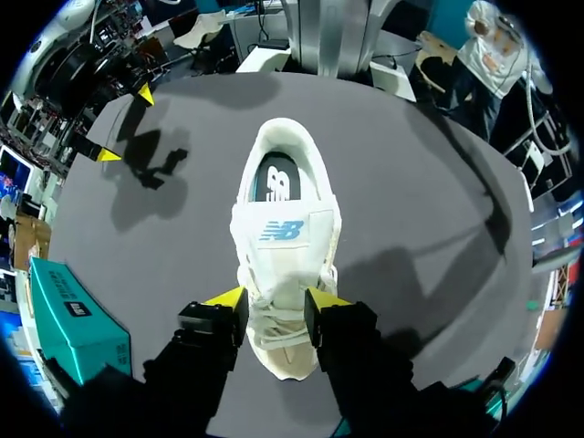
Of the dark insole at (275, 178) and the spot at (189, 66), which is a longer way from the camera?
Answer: spot at (189, 66)
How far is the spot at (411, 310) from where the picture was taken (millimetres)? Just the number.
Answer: 214
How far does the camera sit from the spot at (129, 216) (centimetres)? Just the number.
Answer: 28.1
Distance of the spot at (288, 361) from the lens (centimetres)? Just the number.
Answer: 15.7
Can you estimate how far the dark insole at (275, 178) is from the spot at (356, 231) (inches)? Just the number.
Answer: 5.1
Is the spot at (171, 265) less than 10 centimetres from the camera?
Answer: nope
